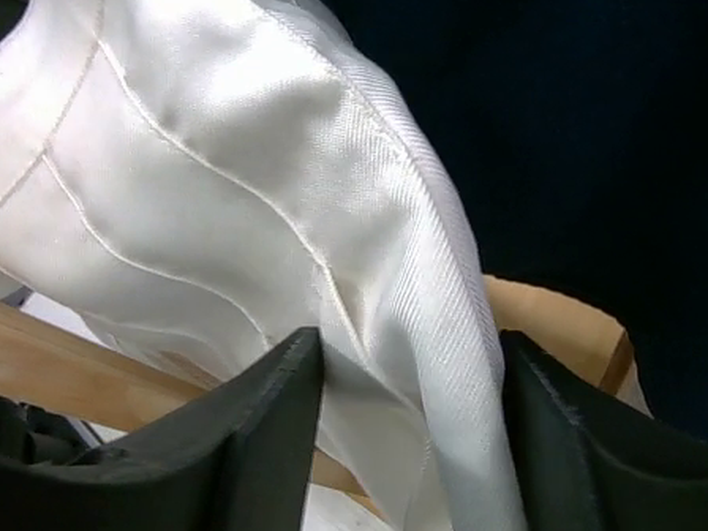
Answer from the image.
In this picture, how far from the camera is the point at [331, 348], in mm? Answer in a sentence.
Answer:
The camera sees the point at [331, 348] at a depth of 143 mm.
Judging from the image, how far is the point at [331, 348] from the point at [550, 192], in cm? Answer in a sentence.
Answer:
In the real scene, the point at [331, 348] and the point at [550, 192] are separated by 13.8 cm, point to point.
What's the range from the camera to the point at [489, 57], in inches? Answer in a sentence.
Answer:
The distance between the lens and the point at [489, 57] is 8.1 in.
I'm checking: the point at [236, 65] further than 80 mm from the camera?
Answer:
Yes
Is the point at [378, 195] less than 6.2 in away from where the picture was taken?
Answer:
Yes
